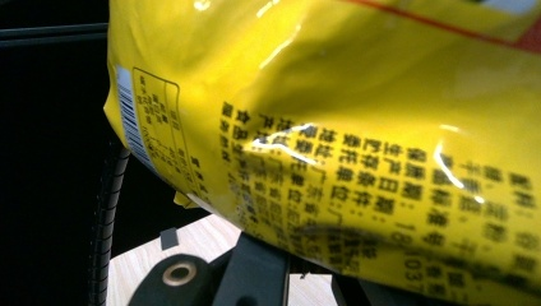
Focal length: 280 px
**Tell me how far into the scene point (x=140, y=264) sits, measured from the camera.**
~0.320 m

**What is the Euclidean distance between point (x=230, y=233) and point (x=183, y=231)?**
~0.068 m

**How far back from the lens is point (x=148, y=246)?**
~0.350 m

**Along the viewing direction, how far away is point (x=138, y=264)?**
~0.321 m

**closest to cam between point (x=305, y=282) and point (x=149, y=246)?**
Point (x=305, y=282)

